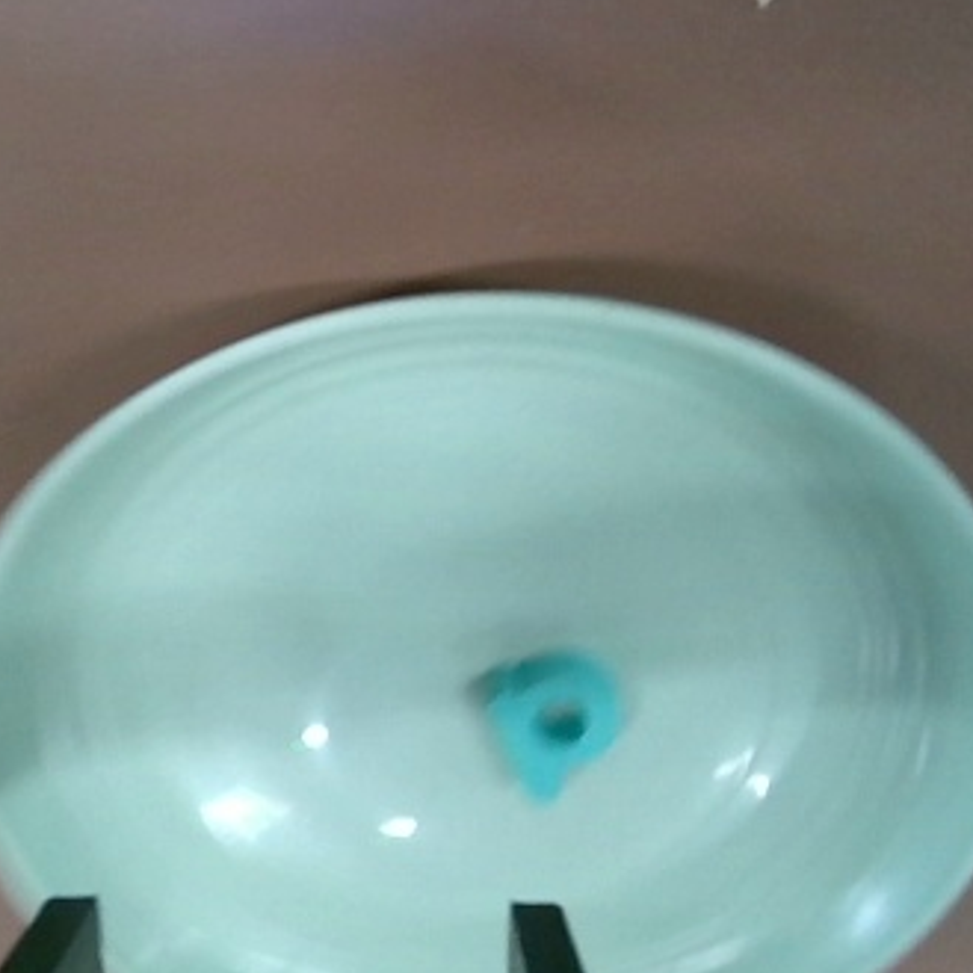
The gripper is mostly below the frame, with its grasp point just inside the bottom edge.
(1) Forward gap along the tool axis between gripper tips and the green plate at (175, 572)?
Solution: 61 millimeters
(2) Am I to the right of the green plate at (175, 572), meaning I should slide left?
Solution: yes
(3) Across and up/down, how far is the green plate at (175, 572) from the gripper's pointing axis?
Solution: left 29 millimeters, up 47 millimeters
